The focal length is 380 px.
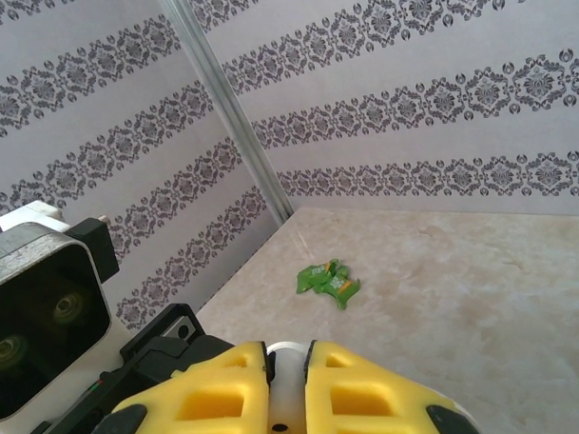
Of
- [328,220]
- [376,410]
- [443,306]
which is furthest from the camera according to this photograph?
[328,220]

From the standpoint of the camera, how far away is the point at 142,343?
0.156 m

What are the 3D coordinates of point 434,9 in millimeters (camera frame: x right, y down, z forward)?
(190, -271, 492)

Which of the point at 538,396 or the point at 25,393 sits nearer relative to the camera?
the point at 25,393

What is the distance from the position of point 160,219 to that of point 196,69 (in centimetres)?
32.4

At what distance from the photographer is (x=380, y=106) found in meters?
0.626

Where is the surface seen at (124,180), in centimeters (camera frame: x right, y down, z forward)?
(-31.0, -6.9, 69.7)

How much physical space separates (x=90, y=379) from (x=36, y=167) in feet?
1.928

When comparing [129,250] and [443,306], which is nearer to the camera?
[443,306]

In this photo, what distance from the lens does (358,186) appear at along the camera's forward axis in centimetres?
77.1

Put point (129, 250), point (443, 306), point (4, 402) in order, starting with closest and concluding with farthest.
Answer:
point (4, 402) < point (443, 306) < point (129, 250)

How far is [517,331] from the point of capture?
1.415ft

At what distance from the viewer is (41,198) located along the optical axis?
0.605 meters

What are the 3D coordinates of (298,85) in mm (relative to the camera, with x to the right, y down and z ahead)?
(16, -247, 706)

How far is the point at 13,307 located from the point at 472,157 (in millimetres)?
615

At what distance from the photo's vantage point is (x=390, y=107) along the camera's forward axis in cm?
61.8

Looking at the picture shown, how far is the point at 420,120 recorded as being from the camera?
1.964 feet

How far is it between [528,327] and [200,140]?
2.194 feet

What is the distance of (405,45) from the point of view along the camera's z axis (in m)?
0.541

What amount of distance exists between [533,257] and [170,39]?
2.440ft

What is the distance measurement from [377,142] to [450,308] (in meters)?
0.317

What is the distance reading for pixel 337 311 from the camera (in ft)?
1.916

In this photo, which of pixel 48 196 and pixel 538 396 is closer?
pixel 538 396
